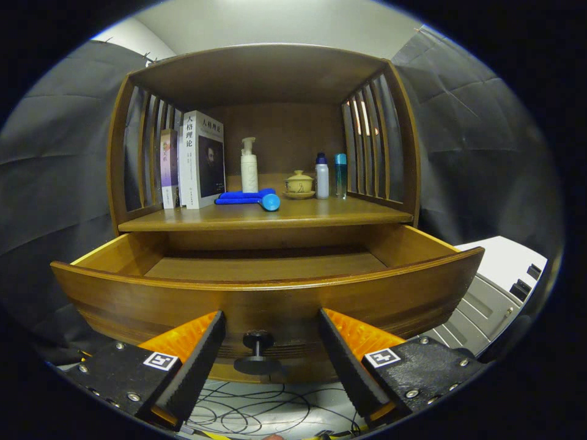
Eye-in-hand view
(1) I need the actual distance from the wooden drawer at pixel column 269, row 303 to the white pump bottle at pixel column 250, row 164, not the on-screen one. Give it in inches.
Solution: Approx. 17.4 in.
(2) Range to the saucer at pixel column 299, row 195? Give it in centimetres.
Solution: Approx. 50.4 cm.
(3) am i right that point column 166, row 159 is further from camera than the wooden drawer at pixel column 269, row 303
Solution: Yes.
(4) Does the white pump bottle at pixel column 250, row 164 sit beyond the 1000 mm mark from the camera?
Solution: No.
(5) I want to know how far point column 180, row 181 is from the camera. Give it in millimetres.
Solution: Approx. 409 mm.
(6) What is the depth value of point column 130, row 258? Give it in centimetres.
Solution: Approx. 26.1 cm.
